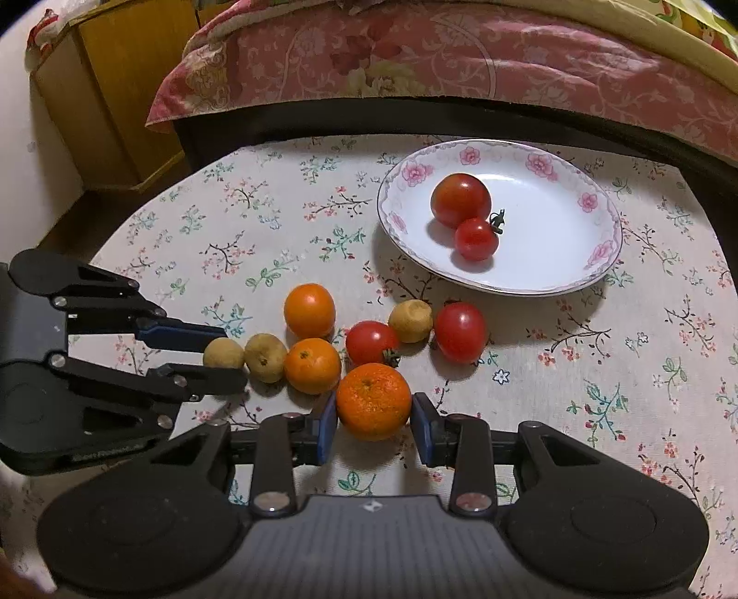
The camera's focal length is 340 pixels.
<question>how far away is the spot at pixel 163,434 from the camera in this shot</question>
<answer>In camera coordinates, the spot at pixel 163,434 has a depth of 0.116 m.</answer>
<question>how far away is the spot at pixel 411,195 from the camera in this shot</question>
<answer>The z-distance from the camera to the spot at pixel 411,195 is 0.258 m.</answer>
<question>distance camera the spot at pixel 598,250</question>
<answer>Relative to the camera, the spot at pixel 598,250 sits at a depth of 0.195 m.</answer>
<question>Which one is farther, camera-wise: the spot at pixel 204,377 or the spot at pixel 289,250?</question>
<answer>Given the spot at pixel 204,377 and the spot at pixel 289,250, the farther one from the lens is the spot at pixel 289,250.</answer>
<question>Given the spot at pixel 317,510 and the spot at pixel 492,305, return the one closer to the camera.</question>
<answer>Checking the spot at pixel 317,510 against the spot at pixel 492,305, the one with less depth is the spot at pixel 317,510.</answer>
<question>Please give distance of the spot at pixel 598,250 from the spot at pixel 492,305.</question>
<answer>From the spot at pixel 598,250 to the spot at pixel 492,305 it is 0.089 m.</answer>
